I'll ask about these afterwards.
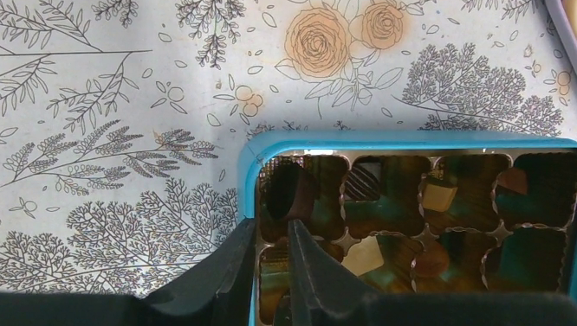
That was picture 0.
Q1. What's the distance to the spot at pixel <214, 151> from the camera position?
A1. ~0.209 m

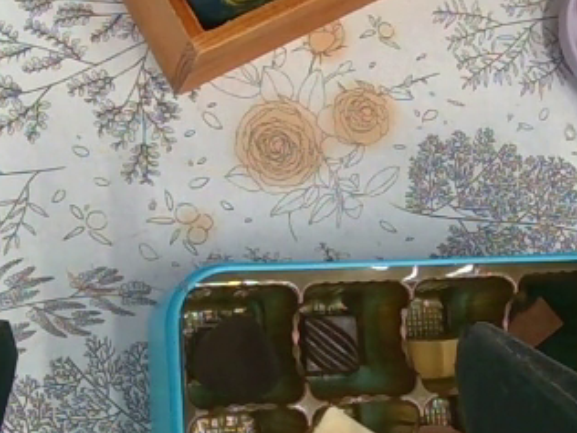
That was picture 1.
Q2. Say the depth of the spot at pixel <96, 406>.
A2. ~0.299 m

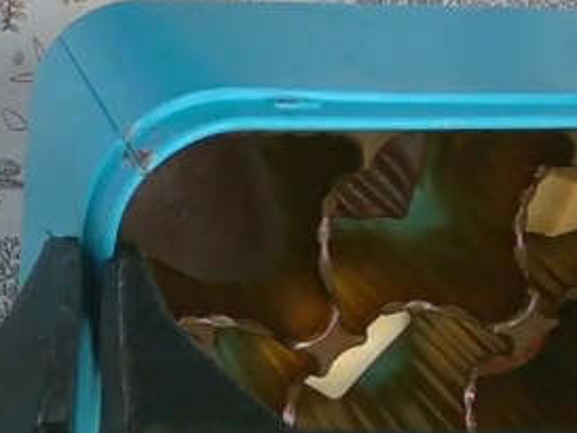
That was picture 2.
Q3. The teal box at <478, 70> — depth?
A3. ~0.168 m

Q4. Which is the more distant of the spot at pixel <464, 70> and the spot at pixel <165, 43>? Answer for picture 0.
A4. the spot at pixel <464, 70>

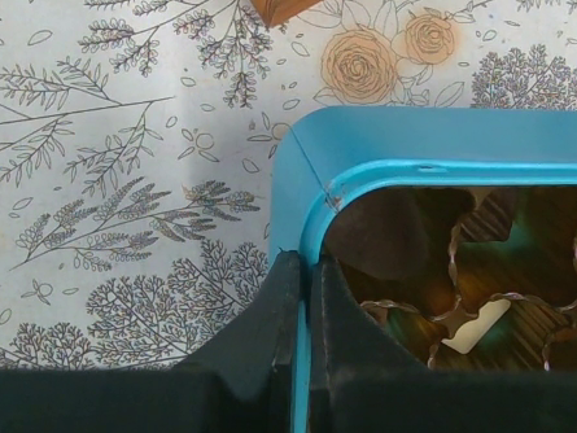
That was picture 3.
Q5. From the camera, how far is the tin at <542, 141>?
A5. ~0.159 m

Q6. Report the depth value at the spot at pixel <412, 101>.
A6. ~0.276 m

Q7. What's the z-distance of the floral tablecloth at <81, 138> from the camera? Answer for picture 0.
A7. ~0.191 m

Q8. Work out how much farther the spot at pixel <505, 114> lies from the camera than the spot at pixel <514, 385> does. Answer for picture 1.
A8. ~0.255 m

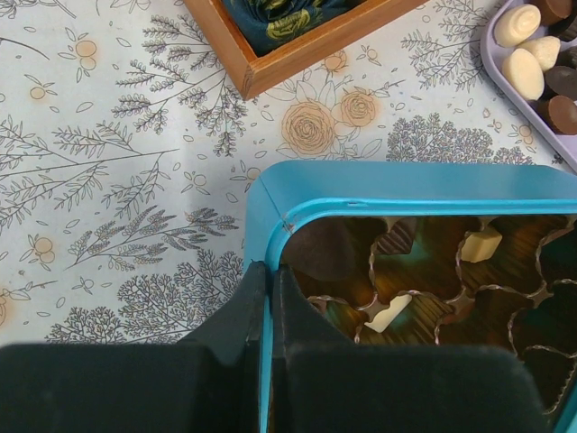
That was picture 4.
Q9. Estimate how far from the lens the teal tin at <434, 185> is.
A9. ~0.166 m

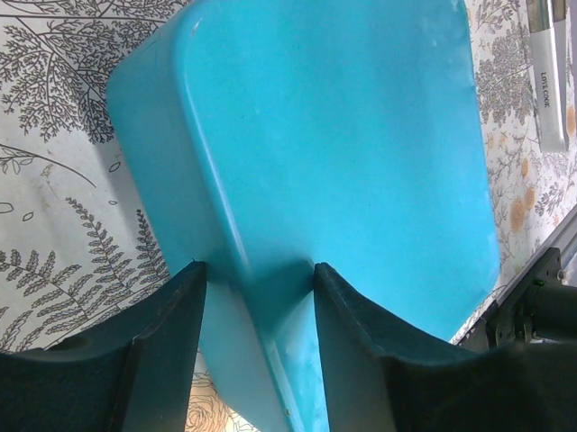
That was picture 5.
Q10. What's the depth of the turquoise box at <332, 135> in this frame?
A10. ~0.151 m

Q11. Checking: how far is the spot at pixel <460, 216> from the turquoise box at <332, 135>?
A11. ~0.108 m

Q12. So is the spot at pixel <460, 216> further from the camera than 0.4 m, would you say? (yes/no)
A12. no

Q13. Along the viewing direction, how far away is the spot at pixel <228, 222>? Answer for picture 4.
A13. ~0.261 m

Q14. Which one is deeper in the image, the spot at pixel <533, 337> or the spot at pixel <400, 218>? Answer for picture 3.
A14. the spot at pixel <533, 337>

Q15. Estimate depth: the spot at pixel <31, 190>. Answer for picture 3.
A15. ~0.253 m

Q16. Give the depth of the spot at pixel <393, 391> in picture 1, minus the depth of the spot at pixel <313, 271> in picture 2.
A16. 0.114 m

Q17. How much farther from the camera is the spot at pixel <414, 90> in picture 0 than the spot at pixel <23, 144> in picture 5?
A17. 0.100 m

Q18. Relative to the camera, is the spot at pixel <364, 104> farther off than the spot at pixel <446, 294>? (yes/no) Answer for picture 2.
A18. no

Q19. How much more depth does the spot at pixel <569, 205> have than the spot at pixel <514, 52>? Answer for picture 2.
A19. ~0.033 m

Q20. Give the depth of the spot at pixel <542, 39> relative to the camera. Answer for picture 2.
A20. ~0.197 m

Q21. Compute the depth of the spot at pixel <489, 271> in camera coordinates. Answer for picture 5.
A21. ~0.245 m

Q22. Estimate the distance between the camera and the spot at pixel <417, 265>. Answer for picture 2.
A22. ~0.214 m

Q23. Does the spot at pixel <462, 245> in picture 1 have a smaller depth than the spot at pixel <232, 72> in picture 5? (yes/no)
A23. no

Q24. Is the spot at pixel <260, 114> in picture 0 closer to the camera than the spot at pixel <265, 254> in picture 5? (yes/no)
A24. no

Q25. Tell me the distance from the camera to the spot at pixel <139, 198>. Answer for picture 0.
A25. ~0.203 m

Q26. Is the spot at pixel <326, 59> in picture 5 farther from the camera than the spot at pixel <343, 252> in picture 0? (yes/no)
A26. no

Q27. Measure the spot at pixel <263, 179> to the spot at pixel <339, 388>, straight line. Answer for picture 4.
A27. ~0.144 m

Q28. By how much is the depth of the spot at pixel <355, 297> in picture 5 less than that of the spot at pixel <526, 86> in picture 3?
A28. 0.179 m

